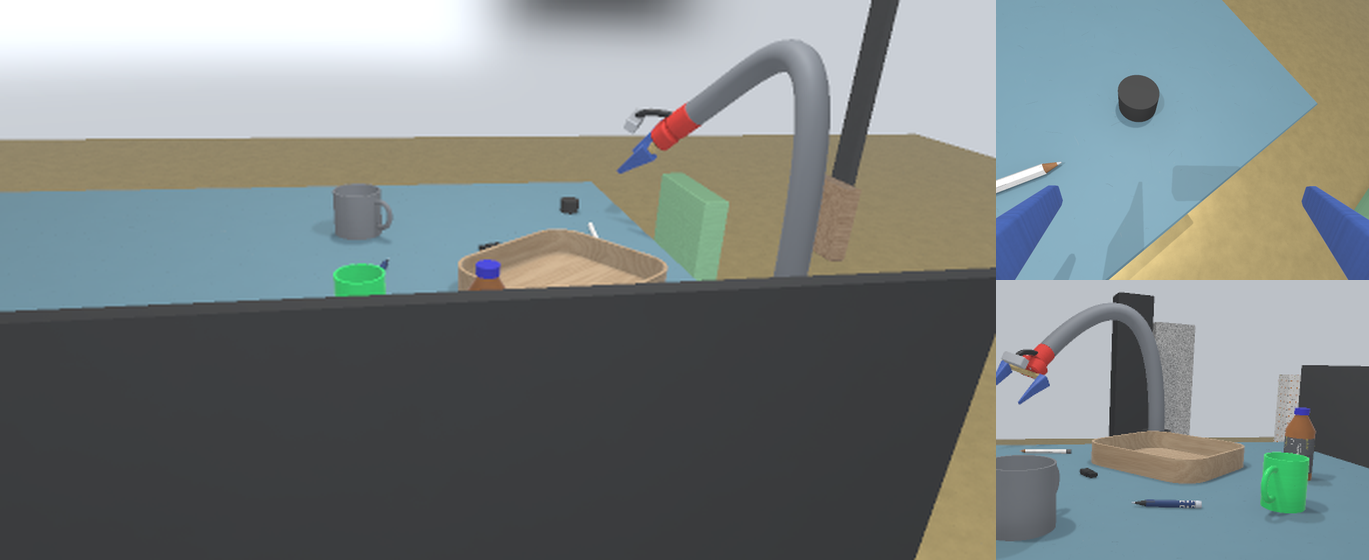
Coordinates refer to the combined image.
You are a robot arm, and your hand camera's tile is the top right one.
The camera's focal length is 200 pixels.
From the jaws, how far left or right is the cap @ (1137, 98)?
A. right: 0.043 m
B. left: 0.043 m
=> B
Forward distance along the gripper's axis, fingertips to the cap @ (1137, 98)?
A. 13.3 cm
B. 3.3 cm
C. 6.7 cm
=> A
